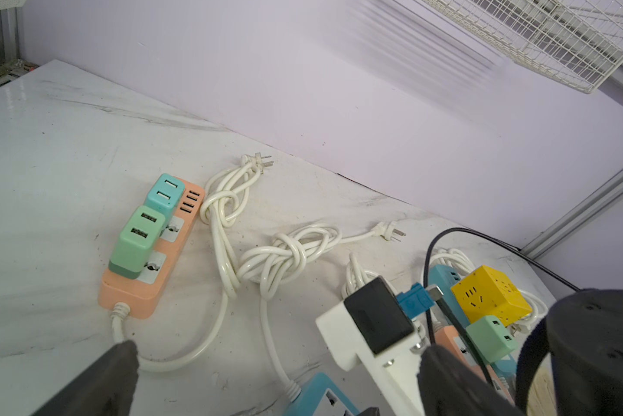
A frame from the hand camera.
lateral gap from the jaws to the teal plug located at (x=164, y=193): 11.2cm to the left
sideways offset of the green plug located at (x=135, y=241) from fingertips: 11.6cm to the left
tool tip to the peach strip located at (x=152, y=272): 21.1cm
remaining stroke from the gripper tips to the teal plug located at (x=164, y=193): 18.7cm
